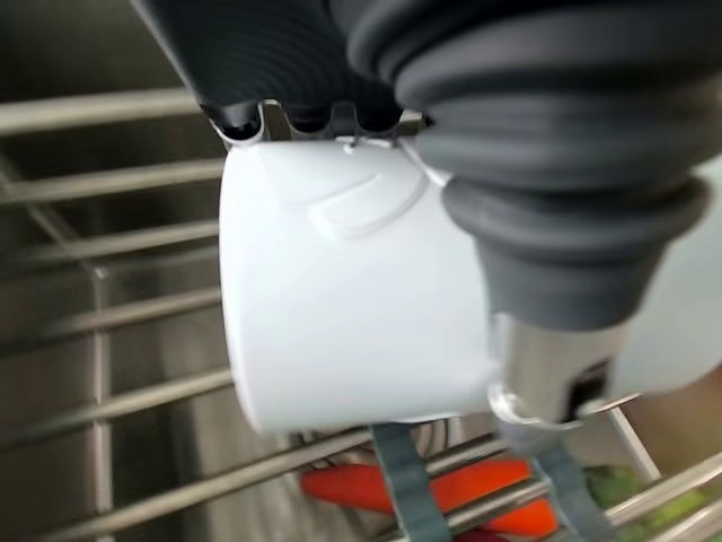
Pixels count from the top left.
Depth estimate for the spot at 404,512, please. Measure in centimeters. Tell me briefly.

From the viewpoint of this photo, the spot at 404,512 is 11 cm away.

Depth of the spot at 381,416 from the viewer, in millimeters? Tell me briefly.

From where the picture was taken, the spot at 381,416 is about 99 mm away.

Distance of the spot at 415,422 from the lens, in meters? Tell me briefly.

In this image, the depth of the spot at 415,422 is roughly 0.11 m.

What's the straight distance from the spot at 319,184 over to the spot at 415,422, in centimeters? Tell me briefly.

The distance separating the spot at 319,184 and the spot at 415,422 is roughly 8 cm.

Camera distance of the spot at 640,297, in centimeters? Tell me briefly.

Along the camera's viewing axis, the spot at 640,297 is 7 cm out.

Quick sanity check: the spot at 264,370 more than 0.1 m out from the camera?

No.

